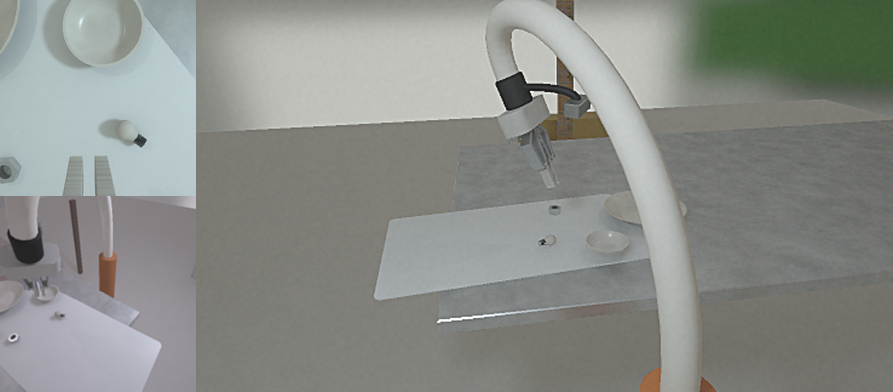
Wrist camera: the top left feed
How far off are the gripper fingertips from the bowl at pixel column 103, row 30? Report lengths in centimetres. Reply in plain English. Distance from the claw tips to the bowl at pixel column 103, row 30 is estimated at 15.9 cm.
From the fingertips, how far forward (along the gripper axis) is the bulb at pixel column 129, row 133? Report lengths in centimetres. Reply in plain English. In the pointing direction, the distance still to close between the jaws and the bulb at pixel column 129, row 133 is 8.7 cm.
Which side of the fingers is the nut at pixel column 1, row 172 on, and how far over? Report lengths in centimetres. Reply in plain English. Lining my fingers up with the nut at pixel column 1, row 172 takes a sideways move of 10.1 cm left.
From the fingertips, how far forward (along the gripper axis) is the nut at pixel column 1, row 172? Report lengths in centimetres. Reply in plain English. Looking down the gripper's axis, the fingertips are behind the nut at pixel column 1, row 172 by 9.6 cm.
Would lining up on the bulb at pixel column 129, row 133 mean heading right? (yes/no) Yes.
